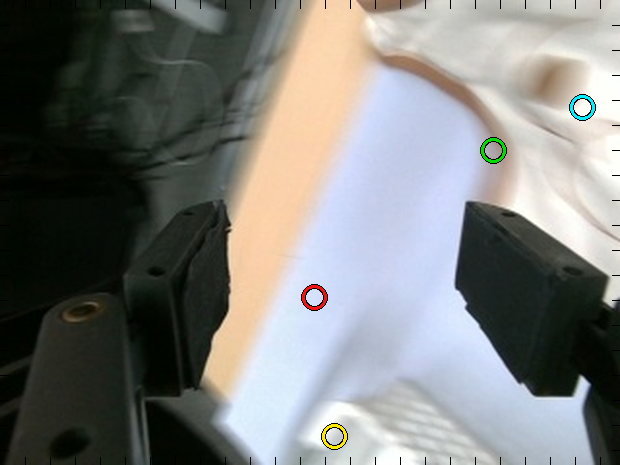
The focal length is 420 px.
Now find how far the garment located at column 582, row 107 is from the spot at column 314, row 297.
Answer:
22.2 centimeters
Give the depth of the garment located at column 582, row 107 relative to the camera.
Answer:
22.3 centimeters
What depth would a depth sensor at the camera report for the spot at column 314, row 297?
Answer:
34.3 centimeters
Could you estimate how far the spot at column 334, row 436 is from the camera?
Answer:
26.6 centimeters
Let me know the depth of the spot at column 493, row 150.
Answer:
25.2 centimeters
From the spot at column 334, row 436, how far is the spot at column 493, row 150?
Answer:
20.4 centimeters
